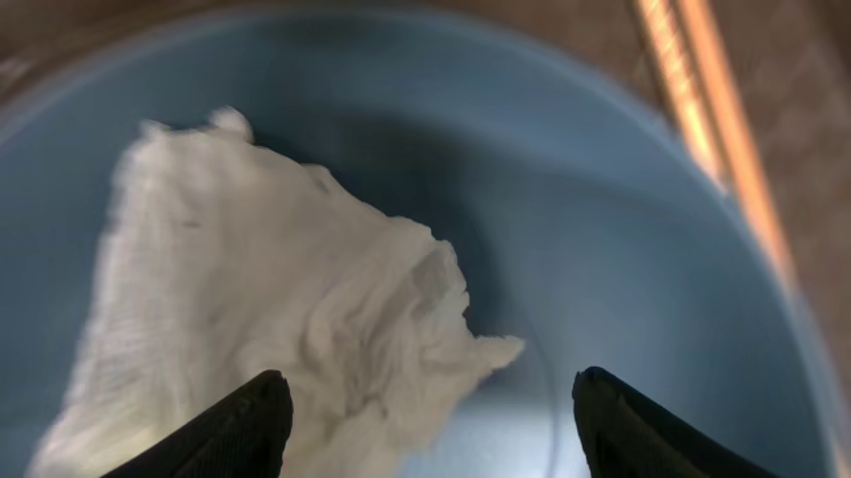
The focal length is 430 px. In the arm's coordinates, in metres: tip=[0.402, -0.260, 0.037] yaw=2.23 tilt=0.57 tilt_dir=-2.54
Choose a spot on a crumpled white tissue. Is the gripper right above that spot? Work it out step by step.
Crumpled white tissue: at (267, 333)
Where the gripper would land: (422, 377)
Gap right in the image ≈ -0.038 m
Gap up in the image ≈ 0.011 m
Image right, in the arm's axes = (cos(yaw), sin(yaw)) = (cos(2.23), sin(2.23)) = (-0.612, 0.790)
Image up, in the arm's axes = (-sin(yaw), cos(yaw)) = (-0.790, -0.612)
Move = gap right * image right + gap up * image up = -0.038 * (-0.612, 0.790) + 0.011 * (-0.790, -0.612) = (0.015, -0.037) m
New position = tip + move = (0.402, -0.260) + (0.015, -0.037) = (0.417, -0.297) m
Distance to move = sqrt(0.015^2 + (-0.037)^2) = 0.040 m
Lined up (within 0.02 m)? 0.040 >= 0.02, so no
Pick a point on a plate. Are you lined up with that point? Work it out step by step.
Plate: at (599, 239)
Where the gripper would land: (422, 377)
Gap right in the image ≈ 0.044 m
Gap up in the image ≈ 0.036 m
Image right, in the arm's axes = (cos(yaw), sin(yaw)) = (cos(2.23), sin(2.23)) = (-0.612, 0.790)
Image up, in the arm's axes = (-sin(yaw), cos(yaw)) = (-0.790, -0.612)
Move = gap right * image right + gap up * image up = 0.044 * (-0.612, 0.790) + 0.036 * (-0.790, -0.612) = (-0.055, 0.013) m
New position = tip + move = (0.402, -0.260) + (-0.055, 0.013) = (0.347, -0.247) m
Distance to move = sqrt((-0.055)^2 + 0.013^2) = 0.057 m
Lined up (within 0.02 m)? 0.057 >= 0.02, so no
